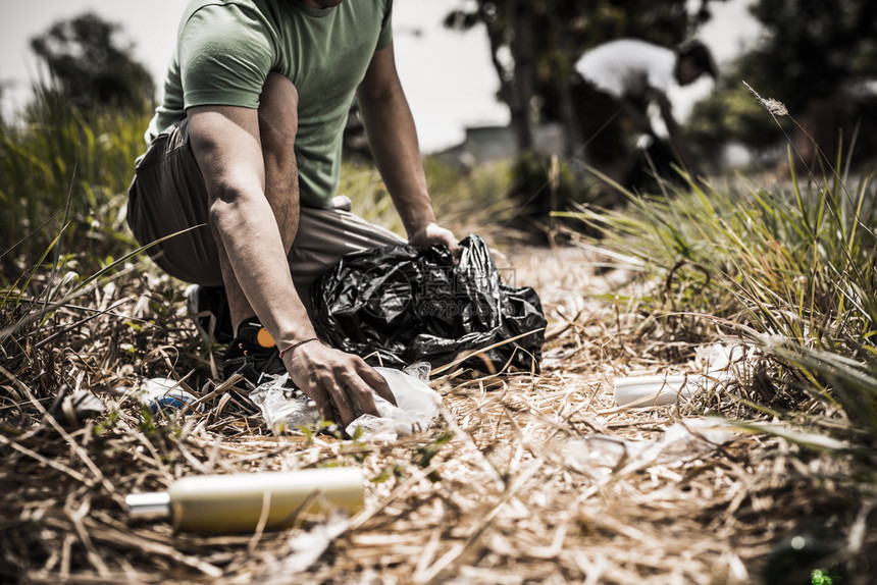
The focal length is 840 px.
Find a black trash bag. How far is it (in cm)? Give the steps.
Pixel: (427, 309)
Edge pixels: (311, 295), (544, 323)
Size in the image = sqrt((544 - 311)^2 + (323 - 295)^2) = 235 px
Physical size ≈ 38.2 cm
Depth = focal length * physical size / size in the image = 840 * 38.2 / 235 = 136.5 cm
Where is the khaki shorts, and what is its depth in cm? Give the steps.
Pixel: (187, 209)
Edge pixels: (130, 195), (403, 242)
Size in the image = sqrt((403 - 130)^2 + (242 - 195)^2) = 277 px
Physical size ≈ 45.7 cm
Depth = focal length * physical size / size in the image = 840 * 45.7 / 277 = 138.6 cm
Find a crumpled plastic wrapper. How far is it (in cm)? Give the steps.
Pixel: (364, 425)
Edge pixels: (260, 409), (440, 403)
Size in the image = sqrt((440 - 260)^2 + (409 - 403)^2) = 180 px
Physical size ≈ 23.4 cm
Depth = focal length * physical size / size in the image = 840 * 23.4 / 180 = 109.2 cm
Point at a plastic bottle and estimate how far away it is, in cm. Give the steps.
Pixel: (250, 499)
Edge pixels: (130, 510), (362, 487)
Size in the image = sqrt((362 - 130)^2 + (510 - 487)^2) = 233 px
Physical size ≈ 23.2 cm
Depth = focal length * physical size / size in the image = 840 * 23.2 / 233 = 83.6 cm
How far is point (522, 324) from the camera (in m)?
1.355
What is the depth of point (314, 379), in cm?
102.3
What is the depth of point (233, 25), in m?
1.177
